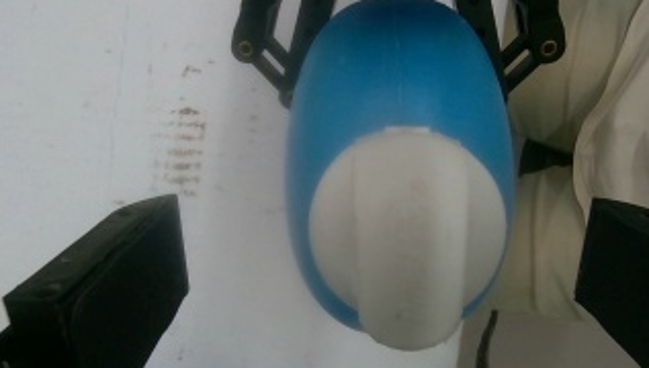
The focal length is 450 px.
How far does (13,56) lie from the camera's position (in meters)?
0.375

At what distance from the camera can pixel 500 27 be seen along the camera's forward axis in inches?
13.11

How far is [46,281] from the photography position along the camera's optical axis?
0.207 ft

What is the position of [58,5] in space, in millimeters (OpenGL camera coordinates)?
(-219, 147, -369)

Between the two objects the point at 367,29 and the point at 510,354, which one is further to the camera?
the point at 510,354

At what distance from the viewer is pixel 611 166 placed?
40.2 cm

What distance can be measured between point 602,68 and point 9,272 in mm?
576

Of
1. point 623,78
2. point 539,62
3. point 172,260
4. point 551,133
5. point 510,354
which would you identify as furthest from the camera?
point 510,354

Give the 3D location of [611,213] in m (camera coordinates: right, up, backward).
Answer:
(0.055, -0.006, -0.083)

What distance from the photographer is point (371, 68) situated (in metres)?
0.093

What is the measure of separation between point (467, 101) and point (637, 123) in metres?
0.395

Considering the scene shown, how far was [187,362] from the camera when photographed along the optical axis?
0.369 metres

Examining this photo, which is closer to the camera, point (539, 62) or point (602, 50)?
point (539, 62)

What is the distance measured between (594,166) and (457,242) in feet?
1.429

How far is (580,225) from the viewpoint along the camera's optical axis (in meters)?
0.443

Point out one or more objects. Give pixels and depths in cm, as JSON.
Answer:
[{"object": "white cap", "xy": [404, 236], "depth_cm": 6.8}]

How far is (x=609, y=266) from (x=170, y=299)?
0.286 feet

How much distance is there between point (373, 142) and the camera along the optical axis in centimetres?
7.8
